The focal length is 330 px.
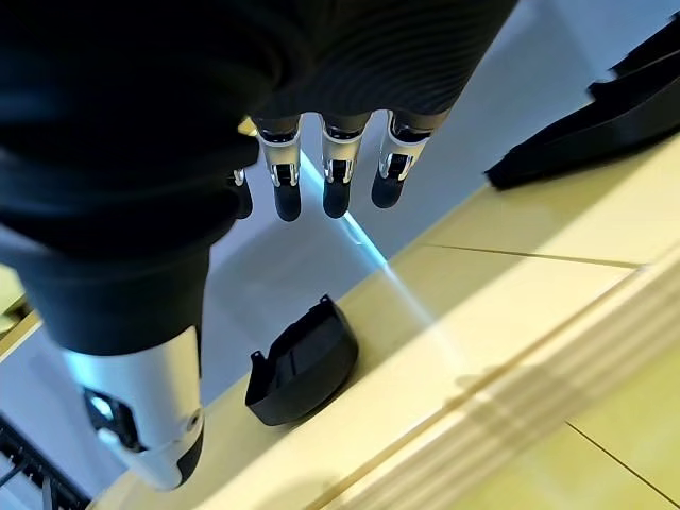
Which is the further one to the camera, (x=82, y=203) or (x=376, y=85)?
(x=376, y=85)

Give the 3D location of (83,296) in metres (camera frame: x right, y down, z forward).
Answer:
(-0.042, 0.005, 0.059)

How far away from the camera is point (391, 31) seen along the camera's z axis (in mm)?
66

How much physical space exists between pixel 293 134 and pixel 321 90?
8.0 cm

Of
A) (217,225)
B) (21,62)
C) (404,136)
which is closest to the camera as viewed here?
(21,62)

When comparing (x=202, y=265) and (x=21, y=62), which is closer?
(x=21, y=62)

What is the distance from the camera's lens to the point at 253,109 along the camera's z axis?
60mm

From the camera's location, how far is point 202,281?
0.236 ft

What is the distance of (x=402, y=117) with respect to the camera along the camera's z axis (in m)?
0.138

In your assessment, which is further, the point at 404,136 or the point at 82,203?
the point at 404,136

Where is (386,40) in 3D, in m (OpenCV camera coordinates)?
(0.013, -0.046, 0.068)

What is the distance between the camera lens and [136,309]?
0.213 feet

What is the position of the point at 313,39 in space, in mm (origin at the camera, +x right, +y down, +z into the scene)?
(-2, -41, 60)

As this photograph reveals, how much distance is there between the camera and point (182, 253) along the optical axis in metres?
0.061

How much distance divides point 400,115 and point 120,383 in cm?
13.2

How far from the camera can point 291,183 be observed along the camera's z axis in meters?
0.188

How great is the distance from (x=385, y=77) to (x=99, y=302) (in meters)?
0.076

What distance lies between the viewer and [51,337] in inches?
2.66

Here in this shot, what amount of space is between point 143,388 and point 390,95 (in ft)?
0.303

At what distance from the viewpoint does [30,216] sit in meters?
0.052

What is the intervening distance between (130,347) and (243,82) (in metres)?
0.056

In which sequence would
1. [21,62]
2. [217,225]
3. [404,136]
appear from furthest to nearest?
[404,136], [217,225], [21,62]

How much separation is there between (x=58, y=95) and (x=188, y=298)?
4.0 centimetres
